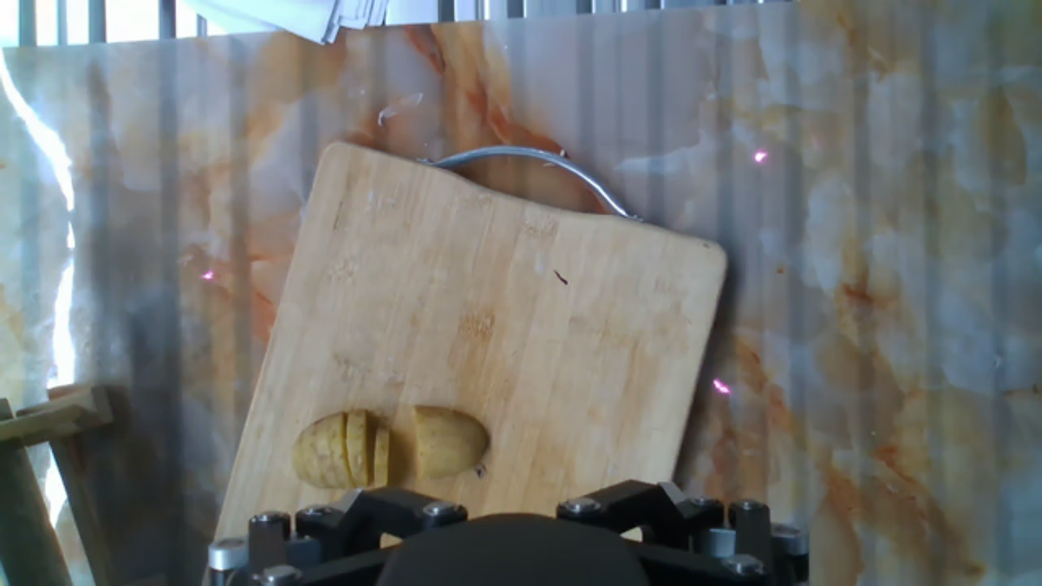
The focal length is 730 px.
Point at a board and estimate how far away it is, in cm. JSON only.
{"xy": [485, 303], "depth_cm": 40.4}
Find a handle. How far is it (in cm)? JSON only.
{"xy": [494, 152], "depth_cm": 42.0}
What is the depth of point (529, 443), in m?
0.405
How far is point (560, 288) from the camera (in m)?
0.405
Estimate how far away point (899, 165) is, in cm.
42.7
